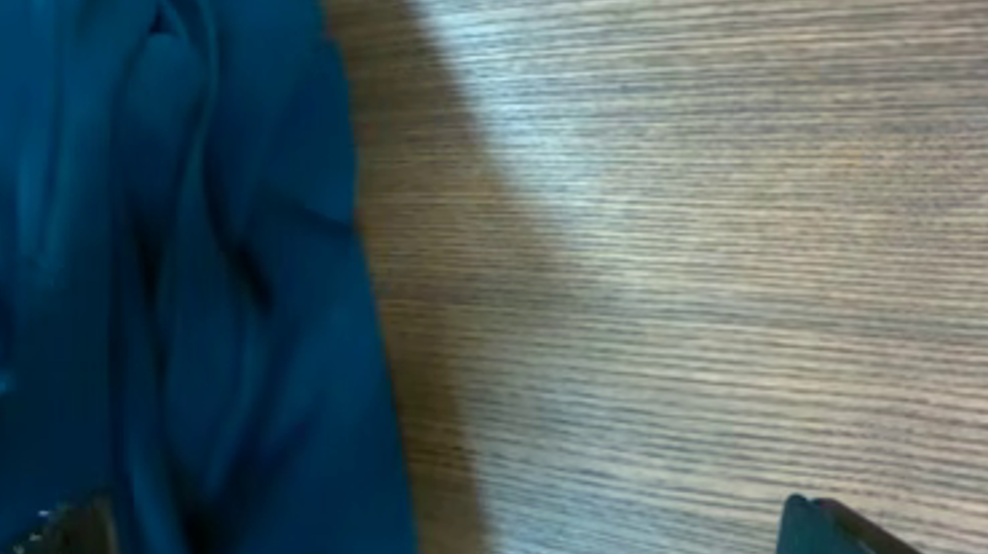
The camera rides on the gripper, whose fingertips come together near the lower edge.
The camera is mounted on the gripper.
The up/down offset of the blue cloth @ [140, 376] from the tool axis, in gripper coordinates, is 2.3 inches down.
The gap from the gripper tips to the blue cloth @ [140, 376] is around 5.9 inches.
